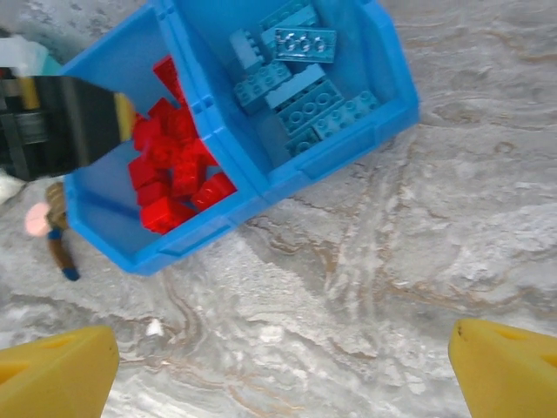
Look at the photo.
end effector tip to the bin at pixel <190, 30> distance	34.0 cm
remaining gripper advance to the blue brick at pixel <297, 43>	33.6 cm
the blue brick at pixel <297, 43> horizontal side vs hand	Right
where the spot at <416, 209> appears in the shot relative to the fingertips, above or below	Above
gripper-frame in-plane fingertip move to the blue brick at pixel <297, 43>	Right: 1.9 cm; up: 7.8 cm
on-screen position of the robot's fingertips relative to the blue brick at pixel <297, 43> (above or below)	Below
